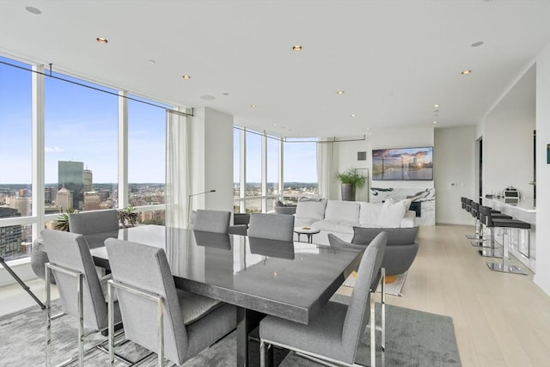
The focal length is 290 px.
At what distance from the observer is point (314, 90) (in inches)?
194

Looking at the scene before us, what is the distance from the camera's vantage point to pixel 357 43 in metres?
3.17

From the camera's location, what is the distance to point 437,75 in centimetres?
415

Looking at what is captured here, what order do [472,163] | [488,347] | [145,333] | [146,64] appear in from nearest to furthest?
1. [145,333]
2. [488,347]
3. [146,64]
4. [472,163]

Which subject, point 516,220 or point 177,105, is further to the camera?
point 177,105

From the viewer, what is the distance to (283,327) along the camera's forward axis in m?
1.50

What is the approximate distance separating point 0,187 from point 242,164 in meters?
5.24

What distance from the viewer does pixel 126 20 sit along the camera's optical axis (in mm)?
2689

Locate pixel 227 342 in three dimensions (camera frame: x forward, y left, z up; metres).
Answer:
(2.25, 0.37, -1.24)

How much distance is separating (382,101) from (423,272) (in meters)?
3.22

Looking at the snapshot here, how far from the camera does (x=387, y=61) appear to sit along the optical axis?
3.66 m

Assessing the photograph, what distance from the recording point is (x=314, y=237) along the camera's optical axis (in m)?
5.18

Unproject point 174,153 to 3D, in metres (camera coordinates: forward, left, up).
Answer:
(5.72, 2.01, 0.60)

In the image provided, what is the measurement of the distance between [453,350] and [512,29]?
3.05 metres

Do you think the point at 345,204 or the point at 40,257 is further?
the point at 345,204

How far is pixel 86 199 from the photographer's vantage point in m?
4.47

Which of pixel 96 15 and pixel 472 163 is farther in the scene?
pixel 472 163

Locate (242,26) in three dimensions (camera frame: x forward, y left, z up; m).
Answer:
(2.82, 0.32, 1.54)

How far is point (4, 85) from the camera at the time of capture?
3619mm

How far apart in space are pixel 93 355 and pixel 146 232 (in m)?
1.04

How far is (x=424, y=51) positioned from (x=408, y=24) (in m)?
0.77

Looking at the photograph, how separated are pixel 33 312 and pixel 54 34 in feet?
9.18

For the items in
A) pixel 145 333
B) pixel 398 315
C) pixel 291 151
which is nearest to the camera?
pixel 145 333
